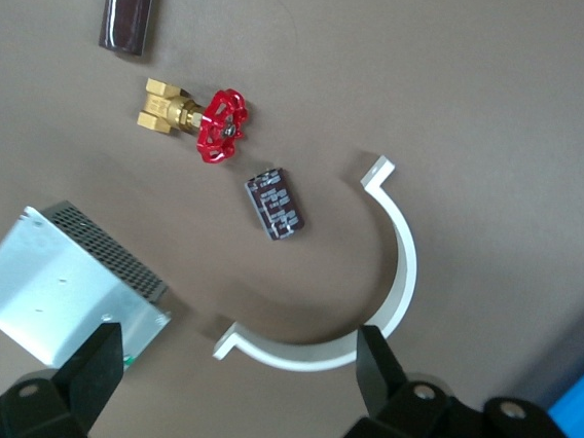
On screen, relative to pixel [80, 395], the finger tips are higher.
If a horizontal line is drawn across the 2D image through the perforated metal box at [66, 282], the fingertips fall below it.
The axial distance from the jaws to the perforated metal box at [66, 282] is 12.7 centimeters.
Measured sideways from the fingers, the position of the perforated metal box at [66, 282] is 13.6 centimeters to the left.
